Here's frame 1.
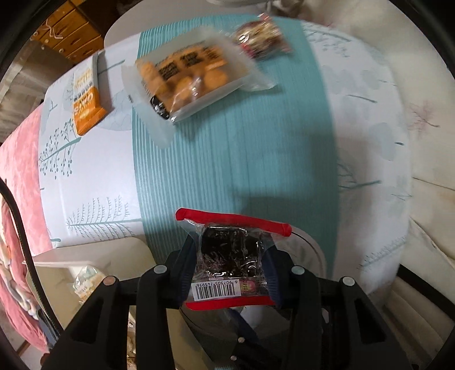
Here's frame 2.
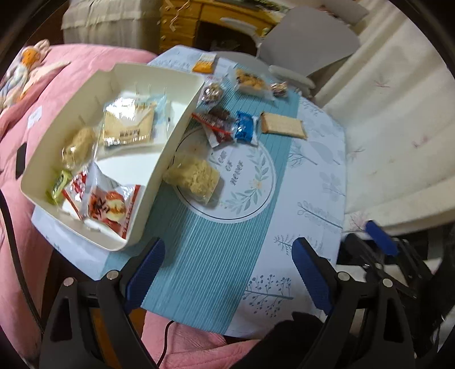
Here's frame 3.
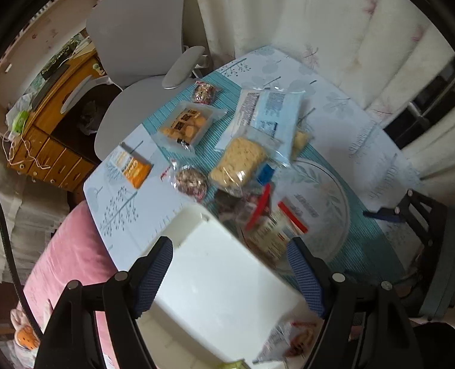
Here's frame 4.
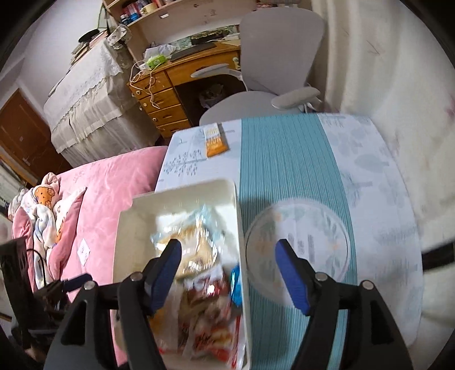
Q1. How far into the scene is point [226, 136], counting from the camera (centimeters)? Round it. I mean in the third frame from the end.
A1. It's 34 centimeters away.

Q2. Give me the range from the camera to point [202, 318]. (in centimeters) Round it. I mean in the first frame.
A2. Close to 20 centimeters.

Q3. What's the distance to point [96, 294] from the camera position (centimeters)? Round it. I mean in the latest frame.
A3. That's 6 centimeters.

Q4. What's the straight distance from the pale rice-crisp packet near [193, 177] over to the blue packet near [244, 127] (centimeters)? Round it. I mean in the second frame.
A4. approx 16 centimeters

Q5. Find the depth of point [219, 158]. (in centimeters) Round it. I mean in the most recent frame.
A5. About 43 centimeters from the camera.

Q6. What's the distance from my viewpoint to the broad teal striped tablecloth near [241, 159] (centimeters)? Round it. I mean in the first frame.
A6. I'd say 17 centimeters.

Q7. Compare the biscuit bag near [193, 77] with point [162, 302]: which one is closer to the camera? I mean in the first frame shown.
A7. That would be point [162, 302].

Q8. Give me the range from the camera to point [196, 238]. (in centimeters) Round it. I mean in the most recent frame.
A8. Maybe 31 centimeters.

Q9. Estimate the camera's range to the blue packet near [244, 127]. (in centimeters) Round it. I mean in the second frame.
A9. 34 centimeters or so.

